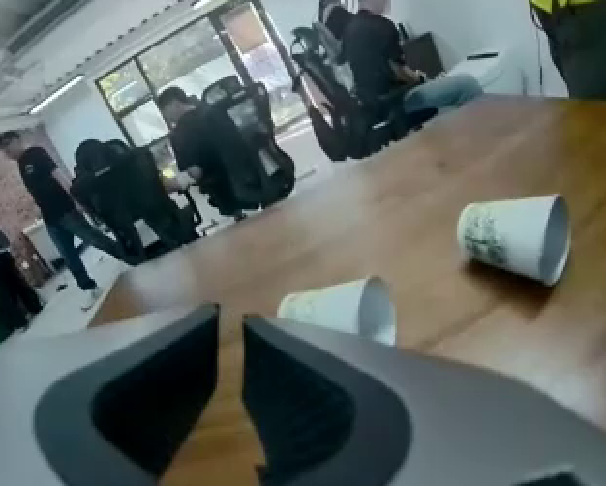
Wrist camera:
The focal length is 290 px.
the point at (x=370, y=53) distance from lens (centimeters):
136.0
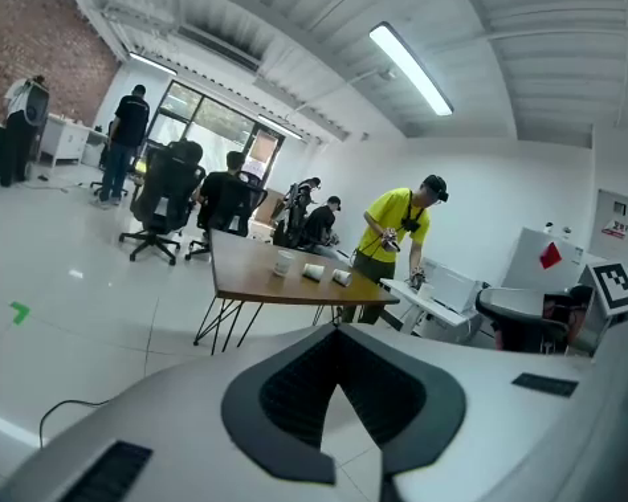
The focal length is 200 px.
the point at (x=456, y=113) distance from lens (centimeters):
183.7
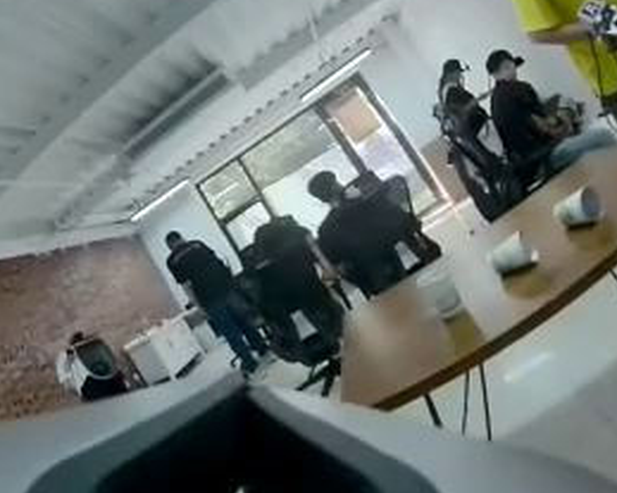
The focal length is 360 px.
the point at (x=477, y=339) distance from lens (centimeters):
61.4
